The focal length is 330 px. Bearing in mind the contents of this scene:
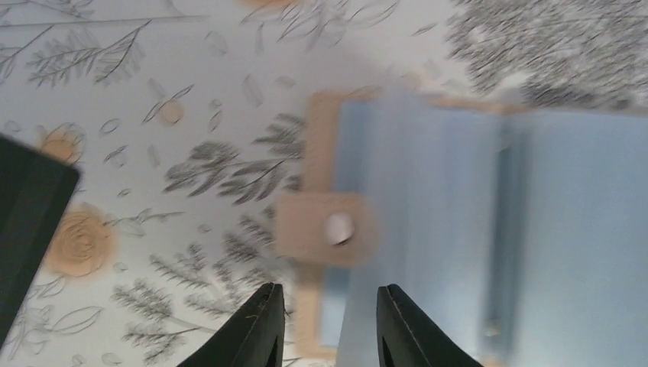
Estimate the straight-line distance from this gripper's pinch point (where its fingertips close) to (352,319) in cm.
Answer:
3.4

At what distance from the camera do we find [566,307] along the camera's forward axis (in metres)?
0.11

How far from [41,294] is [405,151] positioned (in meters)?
0.15

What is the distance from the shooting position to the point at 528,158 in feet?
0.38

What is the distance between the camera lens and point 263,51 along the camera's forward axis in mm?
135

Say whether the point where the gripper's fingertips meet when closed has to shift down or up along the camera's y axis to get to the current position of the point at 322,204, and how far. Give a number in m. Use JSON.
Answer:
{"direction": "up", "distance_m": 0.028}

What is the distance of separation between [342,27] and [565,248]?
0.12 metres

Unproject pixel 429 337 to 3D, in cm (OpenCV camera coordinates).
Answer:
(2.0, 2.9, 6.2)

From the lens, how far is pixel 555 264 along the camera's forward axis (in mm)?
114

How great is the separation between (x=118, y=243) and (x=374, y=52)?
13.0cm

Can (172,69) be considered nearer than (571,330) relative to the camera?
No

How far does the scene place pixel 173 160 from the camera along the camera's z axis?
0.13 metres

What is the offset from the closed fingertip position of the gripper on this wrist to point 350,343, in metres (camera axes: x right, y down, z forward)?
(0.008, 0.027, 0.031)

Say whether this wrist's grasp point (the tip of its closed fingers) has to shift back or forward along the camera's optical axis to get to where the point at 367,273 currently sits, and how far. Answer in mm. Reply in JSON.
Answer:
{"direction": "forward", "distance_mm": 22}

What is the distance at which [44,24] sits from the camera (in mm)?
135

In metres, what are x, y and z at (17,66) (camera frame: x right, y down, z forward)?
(-0.127, -0.048, 0.135)

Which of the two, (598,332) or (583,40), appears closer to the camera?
(598,332)

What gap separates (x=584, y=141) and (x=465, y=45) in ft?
0.19

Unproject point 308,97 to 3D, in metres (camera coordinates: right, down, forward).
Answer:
(-0.007, -0.034, 0.134)

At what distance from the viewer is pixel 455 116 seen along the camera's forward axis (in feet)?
0.40

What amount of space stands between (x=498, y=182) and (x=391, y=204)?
4.2 cm

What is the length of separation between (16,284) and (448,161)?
177mm

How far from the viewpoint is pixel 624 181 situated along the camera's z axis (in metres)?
0.11

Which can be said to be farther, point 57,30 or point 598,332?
point 57,30

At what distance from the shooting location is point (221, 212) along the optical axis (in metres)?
0.13
